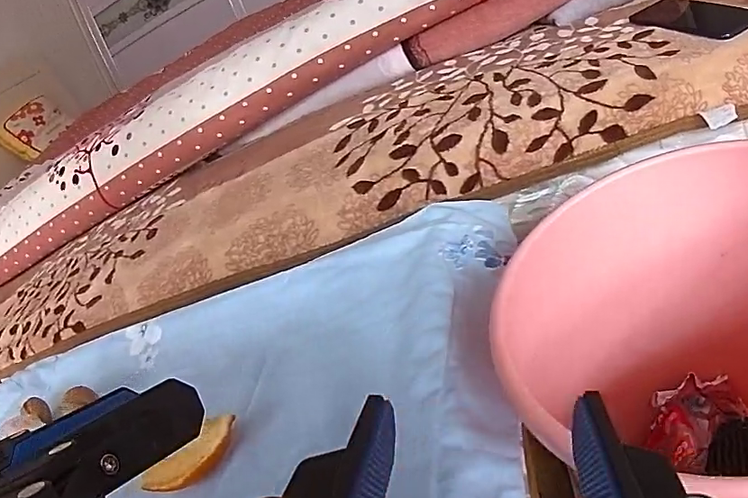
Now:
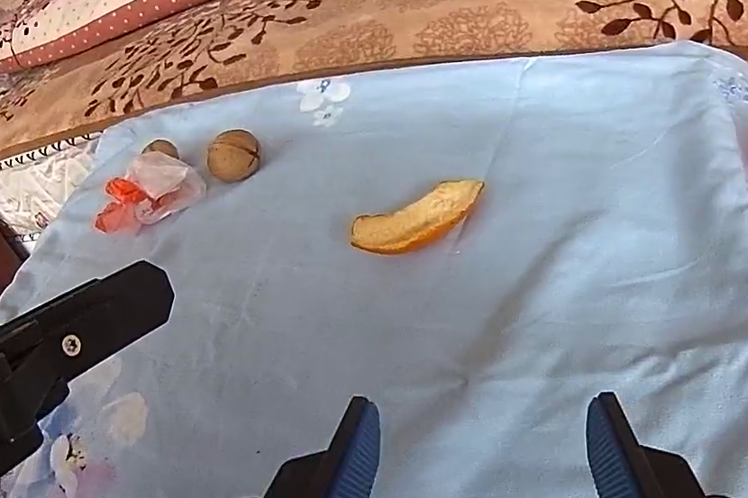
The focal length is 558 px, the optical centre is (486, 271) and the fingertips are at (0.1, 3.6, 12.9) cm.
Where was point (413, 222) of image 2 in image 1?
[189, 459]
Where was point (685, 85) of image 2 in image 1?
[415, 262]
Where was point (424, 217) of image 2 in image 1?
[197, 454]
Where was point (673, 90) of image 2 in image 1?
[404, 272]
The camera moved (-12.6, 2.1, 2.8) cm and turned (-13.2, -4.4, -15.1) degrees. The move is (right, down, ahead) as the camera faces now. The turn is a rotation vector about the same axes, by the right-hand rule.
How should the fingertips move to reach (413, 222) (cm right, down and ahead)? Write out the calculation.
In image 1: (189, 459)
Lens distortion: too large to triangulate
Depth by eye ≈ 26.1 cm
Right of the camera = (x − centre x) × depth / focal length = (413 − 486) × 26.1 / 558 = -3.4 cm
Down from the camera = (y − centre y) × depth / focal length = (222 − 271) × 26.1 / 558 = -2.3 cm
From the fingertips = (right, down, depth) − fingertips = (-3.4, -2.3, 26.1) − (0.1, 3.6, 12.9) = (-3.5, -5.9, 13.2) cm
Between the fingers? no
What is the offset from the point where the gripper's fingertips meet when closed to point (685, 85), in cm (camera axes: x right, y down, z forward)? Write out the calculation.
In image 1: (415, 262)
Lens distortion: too large to triangulate
Depth by eye ≈ 30.7 cm
Right of the camera ≈ 12.0 cm
Down from the camera ≈ -11.2 cm
From the fingertips = (right, down, depth) − fingertips = (12.0, -11.2, 30.7) − (0.1, 3.6, 12.9) = (11.9, -14.8, 17.8) cm
Between the fingers? no
